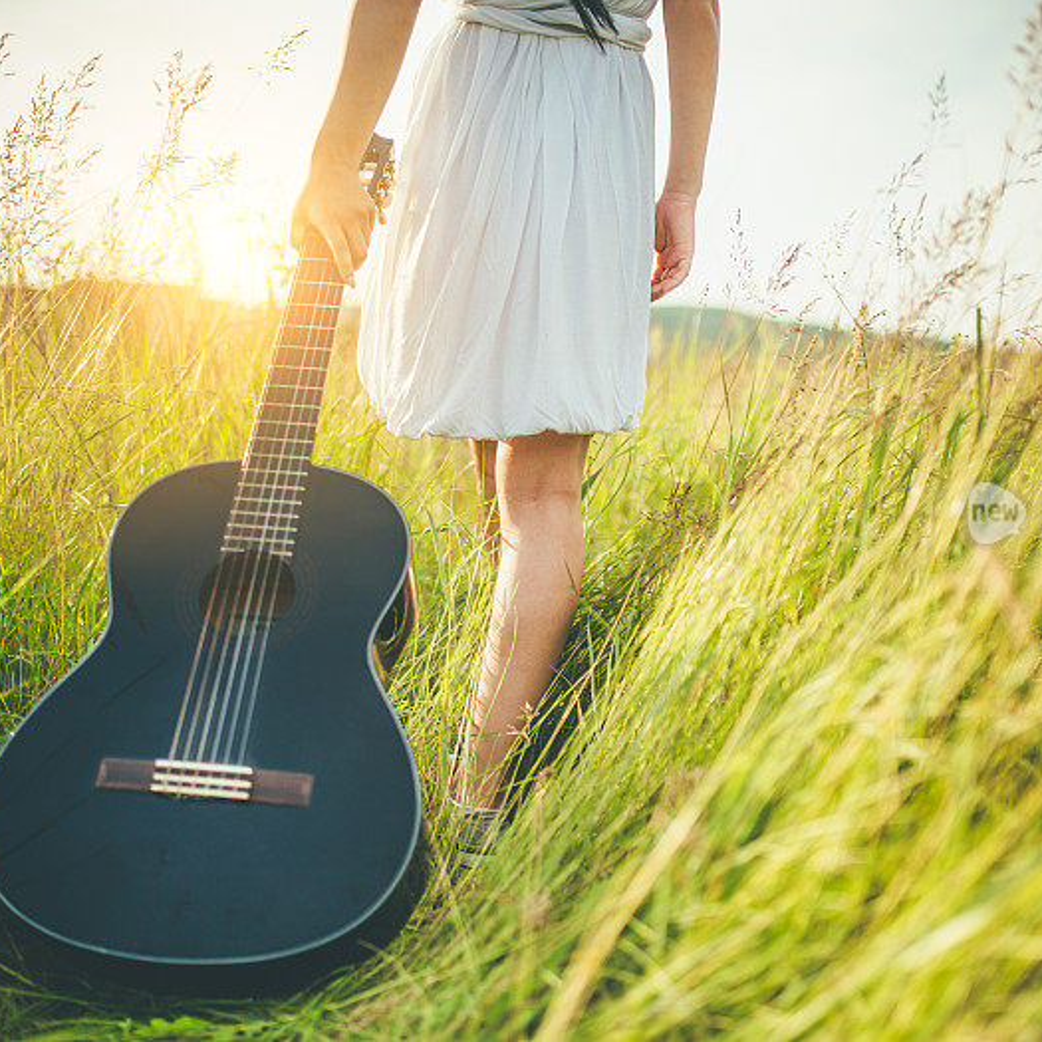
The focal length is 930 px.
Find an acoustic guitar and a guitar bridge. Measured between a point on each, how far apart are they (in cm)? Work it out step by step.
Acoustic guitar: at (229, 709), depth ~ 94.0 cm
Guitar bridge: at (205, 781), depth ~ 89.6 cm
Gap across the image ~ 5.9 cm
Depth gap = 94.0 - 89.6 = 4.4 cm
Total distance = sqrt(gap across the image**2 + depth gap**2) = sqrt(5.9**2 + 4.4**2) = 7.4 cm
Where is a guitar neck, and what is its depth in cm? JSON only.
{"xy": [286, 411], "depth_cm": 112.4}
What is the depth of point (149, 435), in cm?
150.5
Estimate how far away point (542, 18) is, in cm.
107.1
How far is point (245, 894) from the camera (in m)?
0.847
